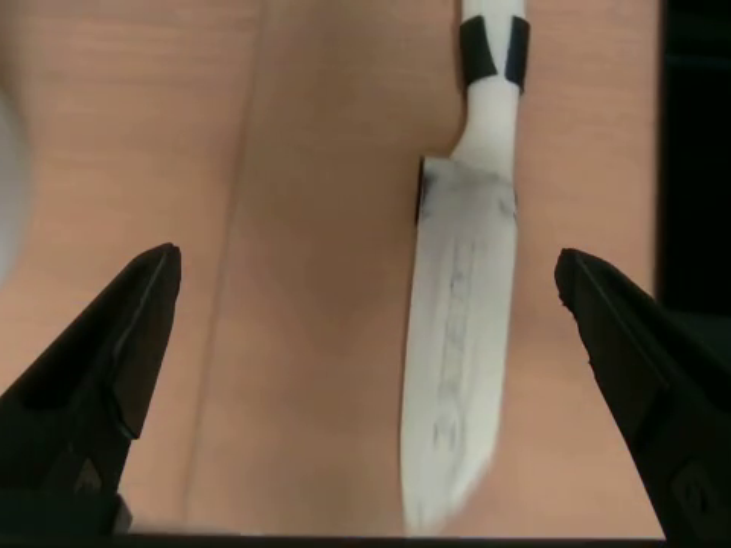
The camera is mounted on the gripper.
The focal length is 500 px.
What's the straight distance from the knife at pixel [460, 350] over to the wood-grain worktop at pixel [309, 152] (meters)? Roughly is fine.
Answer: approx 0.12 m
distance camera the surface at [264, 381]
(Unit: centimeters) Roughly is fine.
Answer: 23 cm, roughly.
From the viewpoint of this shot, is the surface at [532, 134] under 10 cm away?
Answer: no
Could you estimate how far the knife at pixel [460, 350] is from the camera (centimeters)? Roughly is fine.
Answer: Maybe 22 cm.
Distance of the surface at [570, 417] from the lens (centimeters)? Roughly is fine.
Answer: Looks like 23 cm.
